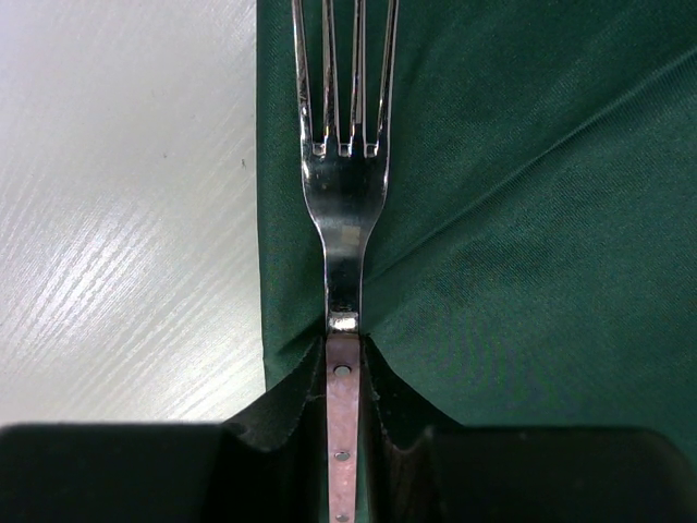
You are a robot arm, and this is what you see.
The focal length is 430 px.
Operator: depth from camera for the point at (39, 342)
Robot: 19.1 cm.
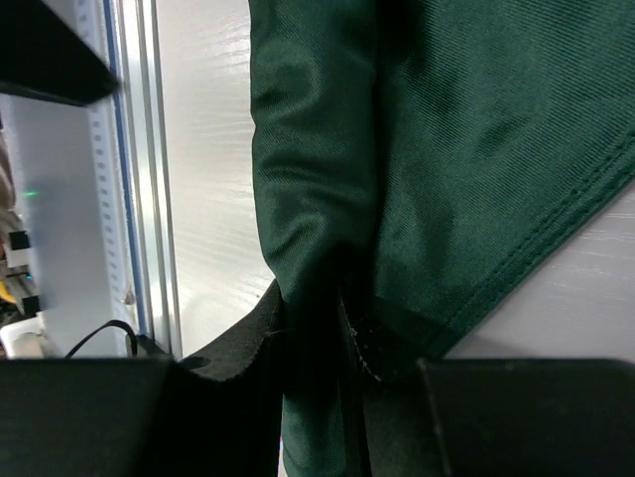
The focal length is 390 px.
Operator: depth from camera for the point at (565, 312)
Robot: 9.8 cm.
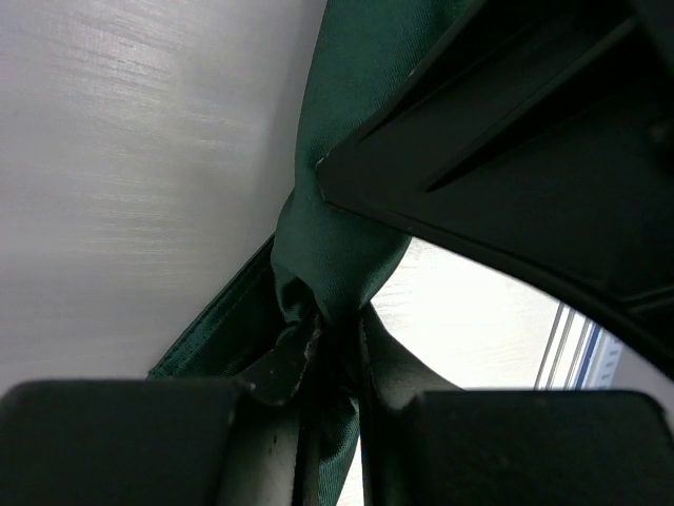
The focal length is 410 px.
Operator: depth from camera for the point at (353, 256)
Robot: 12.1 cm.
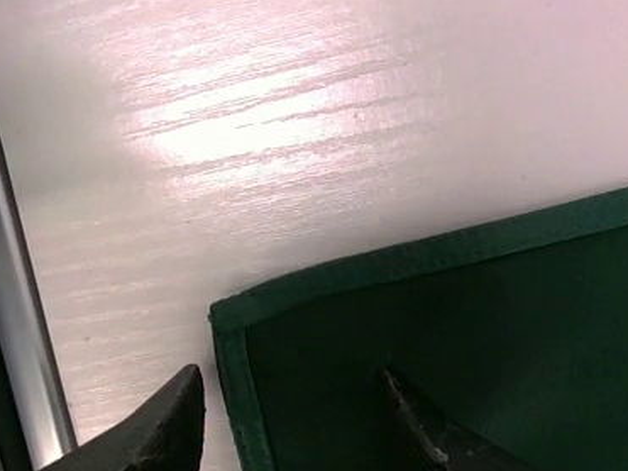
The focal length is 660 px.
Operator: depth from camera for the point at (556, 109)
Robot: 14.6 cm.
